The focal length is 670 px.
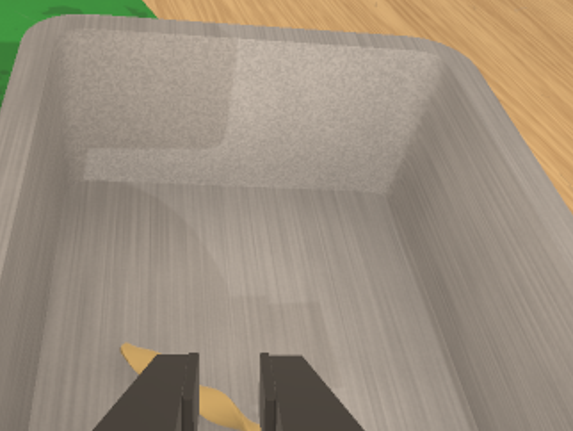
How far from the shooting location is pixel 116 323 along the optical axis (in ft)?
0.494

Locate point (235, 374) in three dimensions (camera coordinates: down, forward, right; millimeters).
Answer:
(35, 147, -11)

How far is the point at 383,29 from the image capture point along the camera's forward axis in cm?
29.2

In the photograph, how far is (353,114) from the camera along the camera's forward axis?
0.181 meters

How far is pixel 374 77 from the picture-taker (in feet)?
0.571

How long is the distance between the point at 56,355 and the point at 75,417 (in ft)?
0.052

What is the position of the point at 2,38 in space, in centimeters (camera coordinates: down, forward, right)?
(-6.4, 23.5, -10.3)

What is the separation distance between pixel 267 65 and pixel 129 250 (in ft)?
0.190

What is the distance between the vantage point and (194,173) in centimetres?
18.7

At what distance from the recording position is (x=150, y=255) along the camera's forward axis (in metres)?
0.167

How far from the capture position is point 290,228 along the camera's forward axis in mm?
184

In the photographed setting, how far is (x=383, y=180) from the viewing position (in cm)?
19.8

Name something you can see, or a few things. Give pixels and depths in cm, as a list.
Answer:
- tray (283, 250): 17.7 cm
